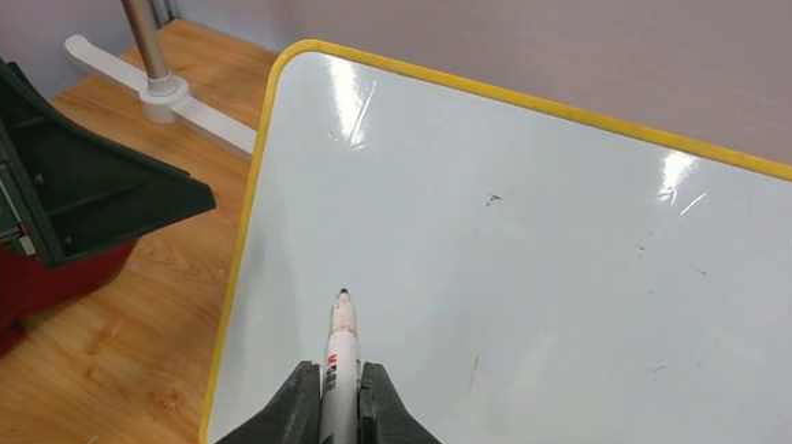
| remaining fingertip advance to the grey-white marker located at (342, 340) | 1.6 centimeters |
